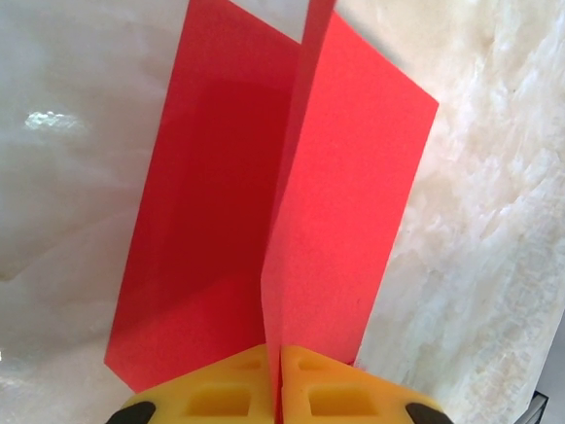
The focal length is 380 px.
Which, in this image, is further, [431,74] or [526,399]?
[526,399]

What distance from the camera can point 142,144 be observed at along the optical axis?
9.0cm

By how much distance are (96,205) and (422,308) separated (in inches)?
7.14

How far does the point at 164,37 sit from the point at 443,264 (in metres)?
0.185

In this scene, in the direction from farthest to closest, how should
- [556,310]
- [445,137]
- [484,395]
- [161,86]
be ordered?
1. [556,310]
2. [484,395]
3. [445,137]
4. [161,86]

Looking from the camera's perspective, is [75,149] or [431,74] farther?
[431,74]

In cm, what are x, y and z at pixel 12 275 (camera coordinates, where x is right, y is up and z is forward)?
(-5.8, -1.4, 8.0)

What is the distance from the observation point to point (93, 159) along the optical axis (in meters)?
0.084

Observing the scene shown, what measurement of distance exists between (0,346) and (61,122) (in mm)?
51

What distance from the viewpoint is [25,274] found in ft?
0.267

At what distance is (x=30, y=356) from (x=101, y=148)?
0.051 metres

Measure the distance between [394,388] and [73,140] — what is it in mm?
81

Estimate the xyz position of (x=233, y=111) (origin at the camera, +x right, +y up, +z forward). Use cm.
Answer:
(-1.2, 2.5, 9.6)

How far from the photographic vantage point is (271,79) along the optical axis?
0.097m

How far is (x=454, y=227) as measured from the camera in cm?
20.9

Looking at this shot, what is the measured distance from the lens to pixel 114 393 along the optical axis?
0.103 m

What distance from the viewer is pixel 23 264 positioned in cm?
8.1

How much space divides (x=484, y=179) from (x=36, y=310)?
22.0 centimetres

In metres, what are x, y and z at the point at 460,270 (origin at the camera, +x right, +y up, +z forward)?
(0.108, -0.036, 0.231)

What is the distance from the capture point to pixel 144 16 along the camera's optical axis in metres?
0.084

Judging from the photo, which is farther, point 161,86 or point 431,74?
point 431,74

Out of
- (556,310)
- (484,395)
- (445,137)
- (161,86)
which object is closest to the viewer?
(161,86)

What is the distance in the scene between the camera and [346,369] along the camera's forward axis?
76 millimetres
